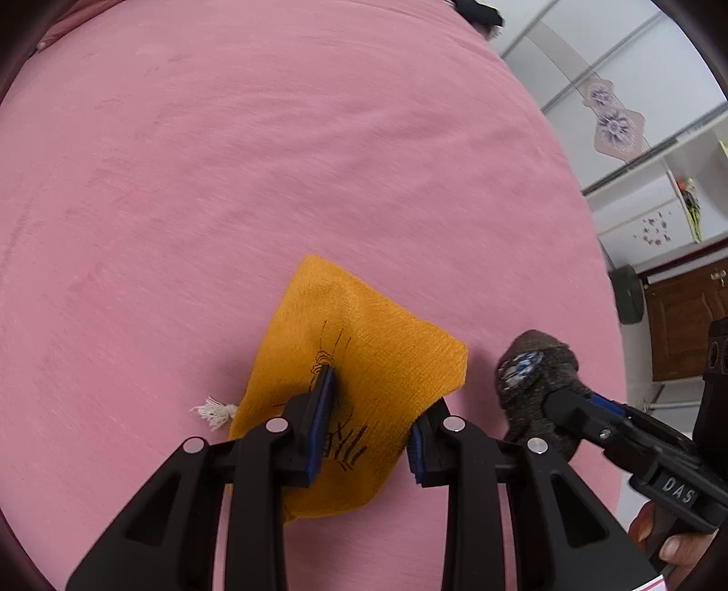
the surface at (359, 64) depth from viewpoint	0.247 m
the surface at (359, 473) → the surface at (285, 114) length	0.266 m
camera range to the surface at (138, 269)	0.143 m
the surface at (188, 208)/the surface at (285, 114) closer to camera	The surface at (188, 208)
extra depth of the surface at (176, 178) over the surface at (359, 473)	0.065 m
camera depth of the surface at (540, 454)	0.060 m
real distance the surface at (359, 64) to the surface at (188, 208)	0.266 m
